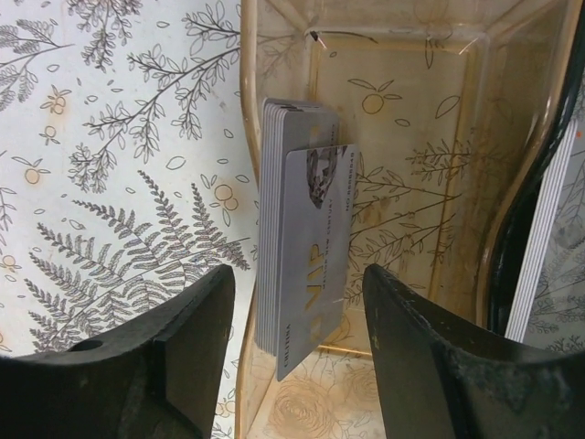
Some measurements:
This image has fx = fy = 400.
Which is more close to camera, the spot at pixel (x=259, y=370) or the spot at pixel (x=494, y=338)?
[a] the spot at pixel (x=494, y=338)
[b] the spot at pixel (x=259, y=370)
[a]
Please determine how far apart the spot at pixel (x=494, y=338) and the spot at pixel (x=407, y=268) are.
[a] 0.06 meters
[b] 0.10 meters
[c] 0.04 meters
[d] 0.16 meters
[b]
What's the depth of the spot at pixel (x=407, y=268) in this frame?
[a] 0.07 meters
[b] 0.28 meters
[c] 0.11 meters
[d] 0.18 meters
[d]
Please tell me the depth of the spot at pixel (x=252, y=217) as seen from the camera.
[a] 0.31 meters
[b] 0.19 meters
[b]
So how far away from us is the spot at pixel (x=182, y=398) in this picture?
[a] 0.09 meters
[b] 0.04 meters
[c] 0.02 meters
[a]
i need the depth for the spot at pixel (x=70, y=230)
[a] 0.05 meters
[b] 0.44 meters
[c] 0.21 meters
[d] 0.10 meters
[c]
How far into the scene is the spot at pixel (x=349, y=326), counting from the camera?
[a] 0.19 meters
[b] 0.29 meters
[a]
